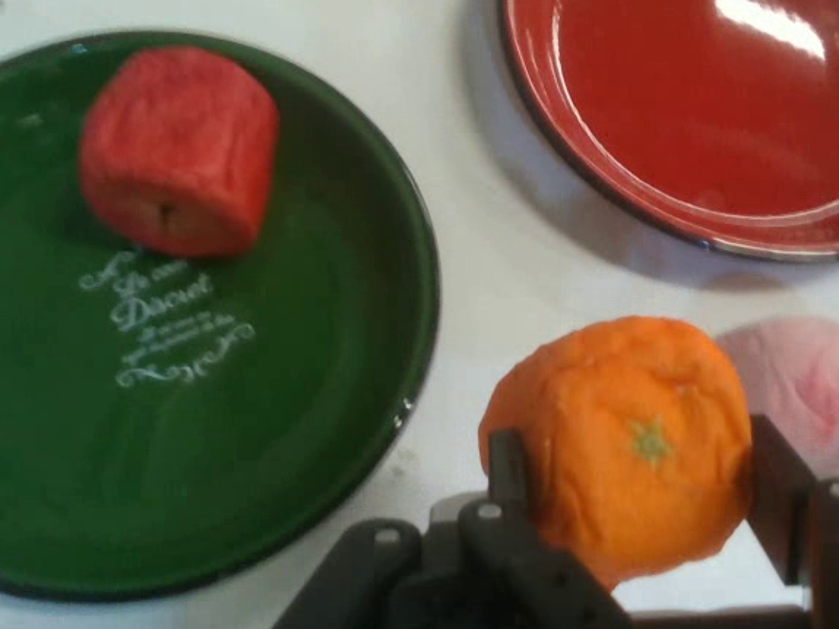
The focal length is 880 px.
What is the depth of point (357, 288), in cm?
36.6
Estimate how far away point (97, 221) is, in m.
0.365
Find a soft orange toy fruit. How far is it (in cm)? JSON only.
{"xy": [629, 408], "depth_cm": 16.7}
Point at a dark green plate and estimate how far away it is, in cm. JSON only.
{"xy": [183, 430], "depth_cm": 34.2}
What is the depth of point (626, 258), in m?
0.393
